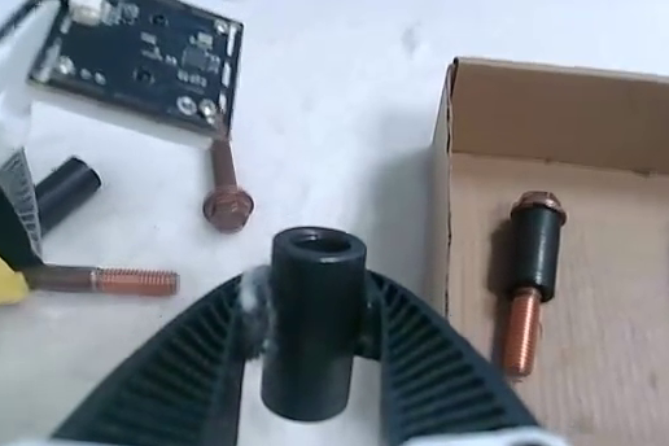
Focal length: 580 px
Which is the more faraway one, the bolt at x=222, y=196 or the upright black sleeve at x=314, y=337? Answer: The bolt lies farther out.
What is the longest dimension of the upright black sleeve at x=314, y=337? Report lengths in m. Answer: My estimate is 0.041m.
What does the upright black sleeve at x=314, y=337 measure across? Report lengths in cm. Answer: That'd be about 2.0cm.
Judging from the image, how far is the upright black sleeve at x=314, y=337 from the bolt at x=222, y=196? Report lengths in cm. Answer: I'd say 13.0cm.
